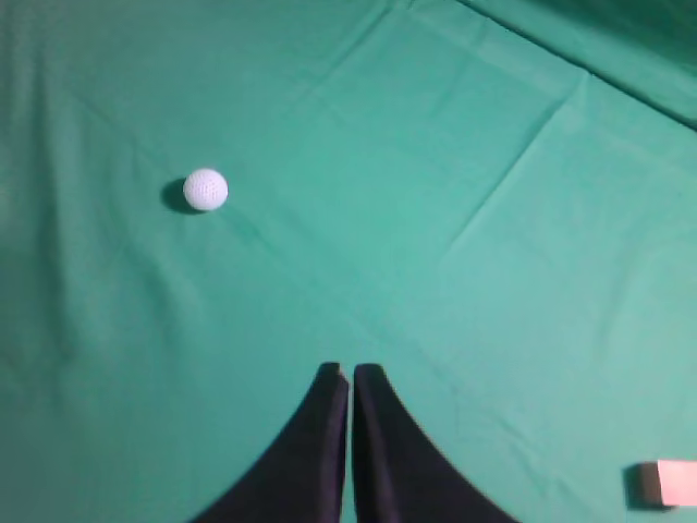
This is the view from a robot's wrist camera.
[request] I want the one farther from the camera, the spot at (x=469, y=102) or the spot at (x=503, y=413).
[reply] the spot at (x=469, y=102)
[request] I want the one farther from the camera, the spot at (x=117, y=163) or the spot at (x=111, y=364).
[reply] the spot at (x=117, y=163)
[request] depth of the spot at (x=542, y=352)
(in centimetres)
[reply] 45.8cm
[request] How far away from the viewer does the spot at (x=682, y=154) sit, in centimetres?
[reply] 51.9cm
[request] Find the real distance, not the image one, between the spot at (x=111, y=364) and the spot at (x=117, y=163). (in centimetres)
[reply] 20.6cm
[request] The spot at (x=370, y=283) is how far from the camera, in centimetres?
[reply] 48.6cm
